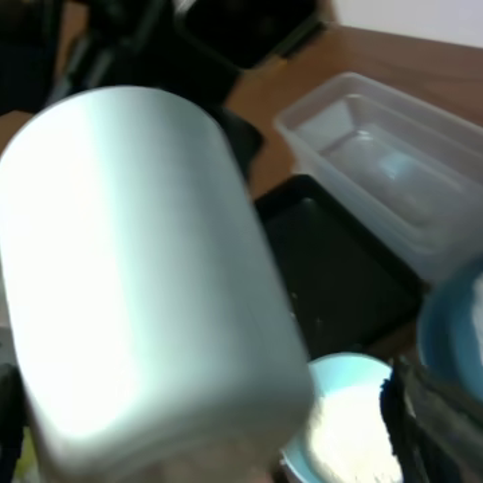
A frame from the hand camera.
- how far the rice from gripper fingers
Give it in centimetres. Reply in plain English.
- The rice sits 34.0 cm from the gripper's fingertips.
- Horizontally speaking, is the black tray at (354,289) right of the tool tip?
- yes
- How far does the hand have to reach forward to get level with the black tray, in centimetres? Reply in plain English.
- Ignoring sideways offset, the black tray is ahead of the fingertips along the approach axis by 35.1 cm.
